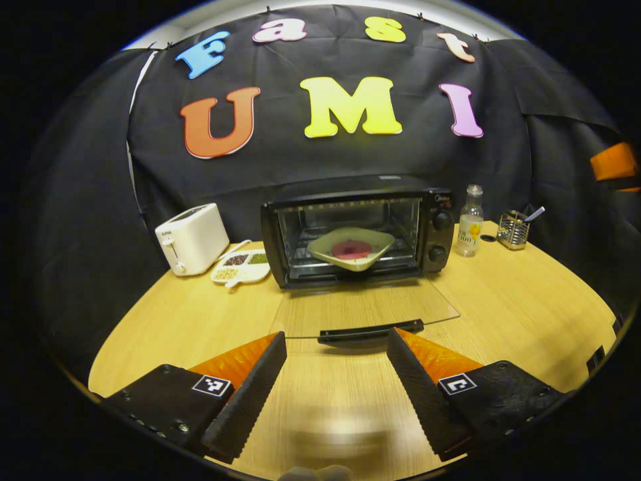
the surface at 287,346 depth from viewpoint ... 26 cm.
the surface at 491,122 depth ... 50 cm.
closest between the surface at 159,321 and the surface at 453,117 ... The surface at 159,321.
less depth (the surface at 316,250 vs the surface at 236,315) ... The surface at 236,315.
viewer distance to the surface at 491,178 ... 59 cm.
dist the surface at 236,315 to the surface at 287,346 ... 12 cm.
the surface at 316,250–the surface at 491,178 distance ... 75 cm.
